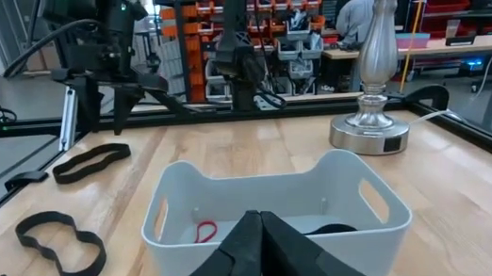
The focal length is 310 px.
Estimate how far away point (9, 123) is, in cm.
64.8
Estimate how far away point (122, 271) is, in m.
0.28
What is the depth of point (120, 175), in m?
0.45
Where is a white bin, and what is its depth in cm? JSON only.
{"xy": [314, 198], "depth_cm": 32.2}
